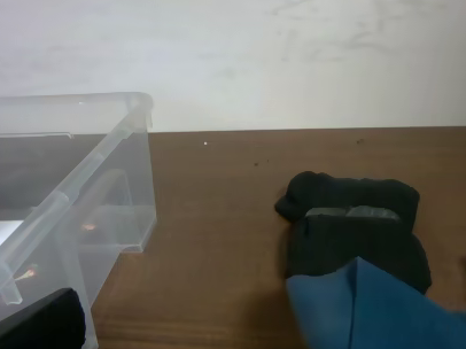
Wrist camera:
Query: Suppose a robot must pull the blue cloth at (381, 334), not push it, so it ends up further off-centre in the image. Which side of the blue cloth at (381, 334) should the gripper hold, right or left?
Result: right
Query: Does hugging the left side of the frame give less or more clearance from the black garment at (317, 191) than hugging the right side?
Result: more
